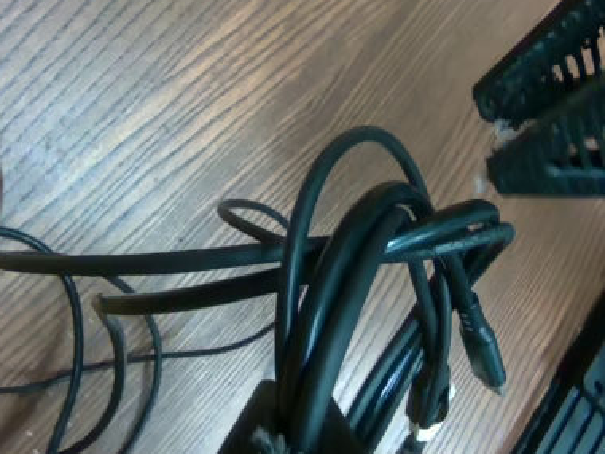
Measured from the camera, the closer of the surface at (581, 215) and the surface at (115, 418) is the surface at (115, 418).
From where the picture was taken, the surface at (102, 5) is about 29.7 centimeters away.
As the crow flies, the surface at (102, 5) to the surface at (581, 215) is 40.1 centimeters.
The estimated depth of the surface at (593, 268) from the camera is 44.3 centimeters.
